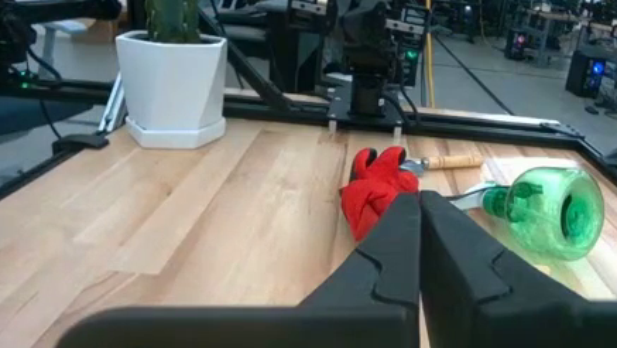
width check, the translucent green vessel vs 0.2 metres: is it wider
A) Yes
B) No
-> B) No
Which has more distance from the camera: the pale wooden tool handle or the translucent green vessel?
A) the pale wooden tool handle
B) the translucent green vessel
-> A) the pale wooden tool handle
